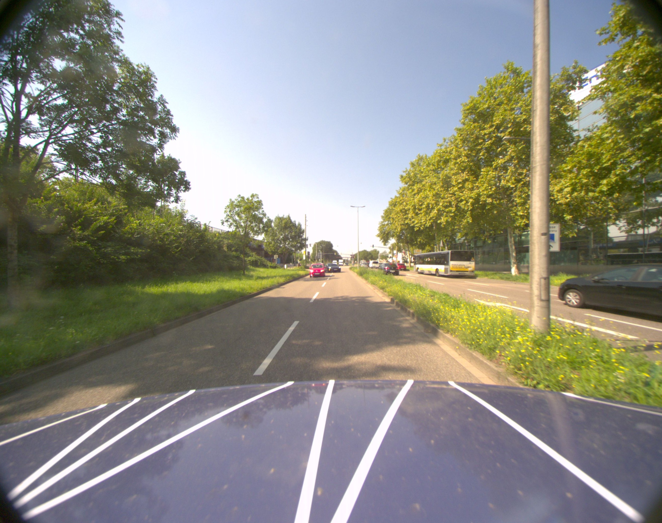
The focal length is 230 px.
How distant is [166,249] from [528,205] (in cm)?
2545

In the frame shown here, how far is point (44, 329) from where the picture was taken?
558 cm

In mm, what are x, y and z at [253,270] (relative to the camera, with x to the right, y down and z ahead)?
(-8978, 746, 26688)

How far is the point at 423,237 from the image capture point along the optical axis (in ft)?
134

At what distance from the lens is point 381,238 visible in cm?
5189

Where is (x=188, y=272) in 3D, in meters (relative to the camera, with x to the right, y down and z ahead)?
(-10.59, 0.60, 17.09)

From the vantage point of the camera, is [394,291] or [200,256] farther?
[200,256]

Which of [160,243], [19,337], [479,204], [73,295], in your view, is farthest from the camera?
[479,204]

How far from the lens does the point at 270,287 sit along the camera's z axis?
46.9ft

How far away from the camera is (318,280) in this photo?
21977mm

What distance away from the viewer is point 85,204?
1377 centimetres

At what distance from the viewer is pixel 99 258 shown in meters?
10.0

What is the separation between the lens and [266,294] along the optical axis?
41.8 feet

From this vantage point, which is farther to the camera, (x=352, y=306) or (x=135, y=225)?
(x=135, y=225)

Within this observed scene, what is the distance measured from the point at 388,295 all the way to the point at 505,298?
5.57 meters

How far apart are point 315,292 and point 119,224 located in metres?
13.0

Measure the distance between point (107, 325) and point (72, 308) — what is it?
8.54 ft

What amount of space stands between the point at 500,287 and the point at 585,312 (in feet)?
26.9

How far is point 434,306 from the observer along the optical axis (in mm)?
6846

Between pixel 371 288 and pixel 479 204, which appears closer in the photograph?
pixel 371 288

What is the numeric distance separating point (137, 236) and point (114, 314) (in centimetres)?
812

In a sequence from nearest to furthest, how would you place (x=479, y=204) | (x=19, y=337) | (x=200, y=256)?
(x=19, y=337), (x=479, y=204), (x=200, y=256)

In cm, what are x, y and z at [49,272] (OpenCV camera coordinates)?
(-1113, 32, 914)
